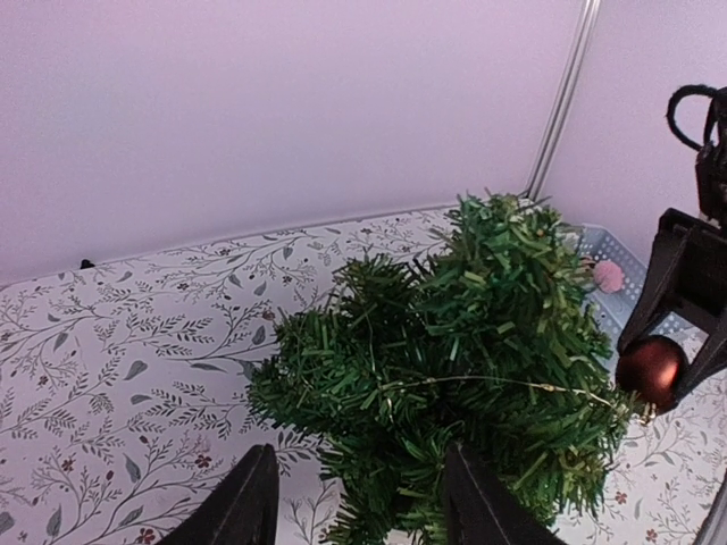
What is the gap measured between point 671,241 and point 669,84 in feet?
2.244

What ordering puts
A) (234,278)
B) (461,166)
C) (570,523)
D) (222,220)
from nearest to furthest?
(570,523) → (234,278) → (222,220) → (461,166)

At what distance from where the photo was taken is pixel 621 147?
704mm

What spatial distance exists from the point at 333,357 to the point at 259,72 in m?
0.446

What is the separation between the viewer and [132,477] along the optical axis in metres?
0.272

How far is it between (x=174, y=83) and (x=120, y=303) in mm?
290

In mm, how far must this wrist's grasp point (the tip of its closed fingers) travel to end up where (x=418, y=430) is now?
79

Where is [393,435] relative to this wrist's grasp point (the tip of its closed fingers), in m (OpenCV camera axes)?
(0.015, 0.026, 0.074)

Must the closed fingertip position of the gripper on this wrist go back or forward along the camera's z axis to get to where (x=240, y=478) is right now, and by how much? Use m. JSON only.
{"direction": "back", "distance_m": 0.020}

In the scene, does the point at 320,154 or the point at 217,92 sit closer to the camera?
the point at 217,92

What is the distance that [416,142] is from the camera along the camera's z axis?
2.213 feet

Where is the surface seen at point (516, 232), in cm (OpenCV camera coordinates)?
(6.1, -1.4, 14.2)

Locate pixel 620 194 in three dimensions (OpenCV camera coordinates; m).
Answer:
(0.591, -0.165, 0.734)

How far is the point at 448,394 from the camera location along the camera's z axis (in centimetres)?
16.9

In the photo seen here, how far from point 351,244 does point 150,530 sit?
1.577 feet

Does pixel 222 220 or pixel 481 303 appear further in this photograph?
pixel 222 220

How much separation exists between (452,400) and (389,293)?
0.060 metres

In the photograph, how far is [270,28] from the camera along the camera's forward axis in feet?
1.434

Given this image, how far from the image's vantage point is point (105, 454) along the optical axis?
28.0 cm

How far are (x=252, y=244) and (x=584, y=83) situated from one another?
819 mm

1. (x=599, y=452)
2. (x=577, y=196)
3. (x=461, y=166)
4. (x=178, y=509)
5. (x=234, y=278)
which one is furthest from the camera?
(x=577, y=196)

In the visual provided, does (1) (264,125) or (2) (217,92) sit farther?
(1) (264,125)

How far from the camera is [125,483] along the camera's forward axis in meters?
0.266

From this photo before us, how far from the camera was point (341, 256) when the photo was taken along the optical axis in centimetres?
58.4

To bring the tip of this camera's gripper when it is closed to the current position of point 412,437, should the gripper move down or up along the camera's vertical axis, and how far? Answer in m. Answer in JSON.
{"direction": "down", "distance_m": 0.025}

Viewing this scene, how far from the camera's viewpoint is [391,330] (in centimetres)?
18.3

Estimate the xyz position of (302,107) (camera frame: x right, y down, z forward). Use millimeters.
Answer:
(-84, -235, 533)
